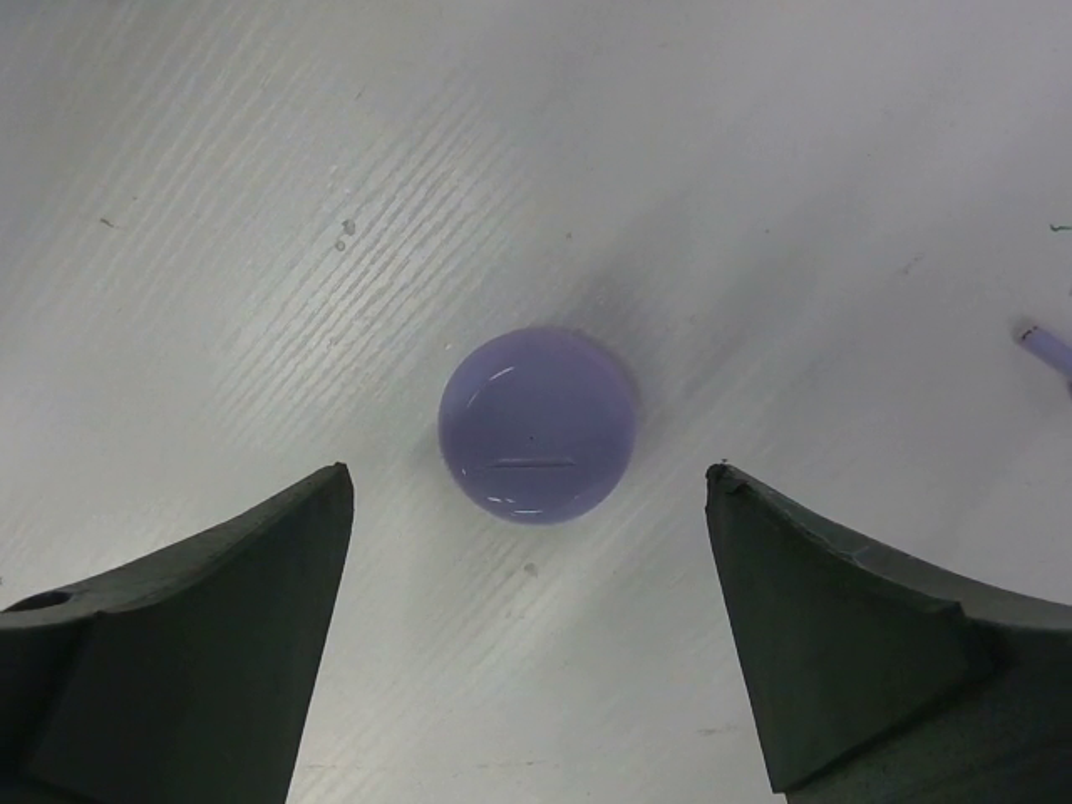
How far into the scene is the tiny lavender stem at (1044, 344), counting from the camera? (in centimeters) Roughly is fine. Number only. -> 16
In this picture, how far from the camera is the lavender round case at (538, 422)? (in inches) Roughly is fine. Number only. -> 6
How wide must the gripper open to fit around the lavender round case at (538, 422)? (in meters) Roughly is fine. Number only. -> 0.05
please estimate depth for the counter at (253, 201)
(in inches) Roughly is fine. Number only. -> 7
